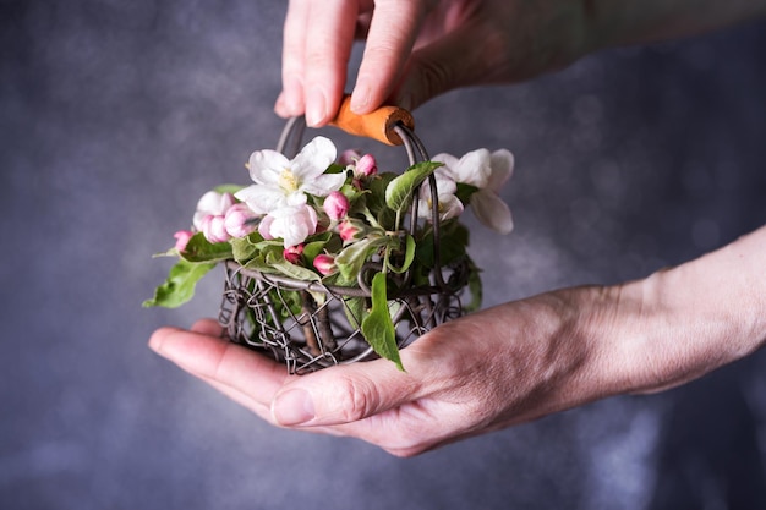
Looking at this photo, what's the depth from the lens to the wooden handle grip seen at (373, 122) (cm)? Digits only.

48.9

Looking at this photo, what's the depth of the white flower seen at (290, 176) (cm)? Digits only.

46.6

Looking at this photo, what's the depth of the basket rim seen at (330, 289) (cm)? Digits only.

45.3

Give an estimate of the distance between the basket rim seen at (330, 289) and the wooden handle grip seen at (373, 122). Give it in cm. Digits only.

7.4

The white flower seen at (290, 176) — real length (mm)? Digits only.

39

